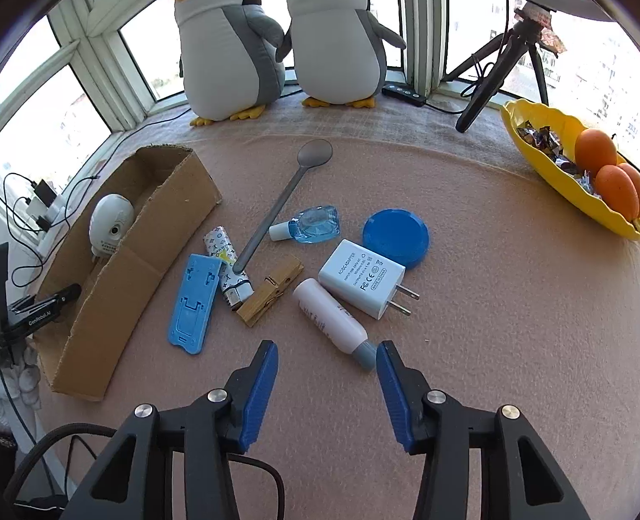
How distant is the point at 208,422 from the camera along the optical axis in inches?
2.35

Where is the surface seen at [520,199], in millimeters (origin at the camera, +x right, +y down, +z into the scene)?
(197, -65, 195)

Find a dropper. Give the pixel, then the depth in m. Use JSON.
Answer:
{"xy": [312, 225], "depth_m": 0.196}

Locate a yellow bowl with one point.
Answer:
[534,122]

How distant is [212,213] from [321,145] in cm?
13.2

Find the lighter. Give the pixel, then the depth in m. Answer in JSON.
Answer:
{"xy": [228, 265], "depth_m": 0.196}

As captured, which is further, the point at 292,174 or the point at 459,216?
the point at 292,174

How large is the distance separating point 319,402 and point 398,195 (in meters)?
0.176

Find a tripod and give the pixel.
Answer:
(492, 73)

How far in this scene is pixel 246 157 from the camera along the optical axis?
11.16 inches

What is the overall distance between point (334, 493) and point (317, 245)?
18.0 cm

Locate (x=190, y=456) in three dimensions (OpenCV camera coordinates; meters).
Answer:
(-0.034, 0.050, 0.046)

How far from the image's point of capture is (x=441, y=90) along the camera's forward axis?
1.001ft

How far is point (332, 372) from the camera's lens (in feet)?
0.499

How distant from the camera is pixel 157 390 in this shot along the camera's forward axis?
0.527ft

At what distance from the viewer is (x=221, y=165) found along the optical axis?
286mm

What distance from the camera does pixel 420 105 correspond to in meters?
0.298

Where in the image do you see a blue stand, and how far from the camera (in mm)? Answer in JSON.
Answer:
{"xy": [195, 298], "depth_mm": 183}

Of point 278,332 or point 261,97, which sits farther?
point 261,97

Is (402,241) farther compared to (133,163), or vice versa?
(133,163)

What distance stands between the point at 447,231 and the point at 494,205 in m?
0.065

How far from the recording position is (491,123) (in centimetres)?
26.7

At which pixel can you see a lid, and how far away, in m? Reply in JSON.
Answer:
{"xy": [396, 237], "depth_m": 0.179}
